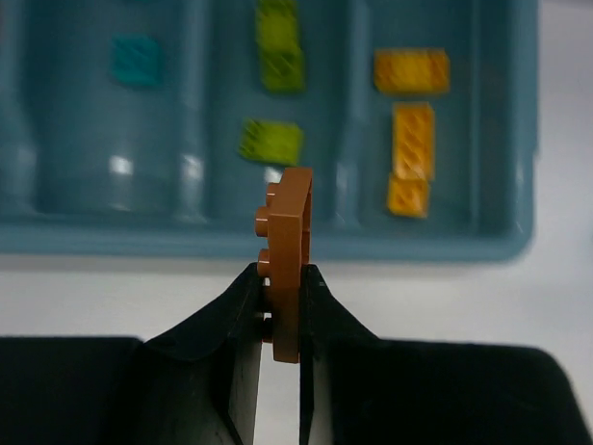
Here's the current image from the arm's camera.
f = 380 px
Question: When you look at this picture and think about how far things are from the camera, which would you say is nearer, the spot at (x=119, y=280) or the spot at (x=294, y=268)?
Answer: Should be the spot at (x=294, y=268).

Question: Camera distance of the spot at (x=176, y=150), in m?
Answer: Estimated at 0.312 m.

Question: How far is the spot at (x=280, y=208) located from the spot at (x=496, y=365), in m?
Answer: My estimate is 0.079 m.

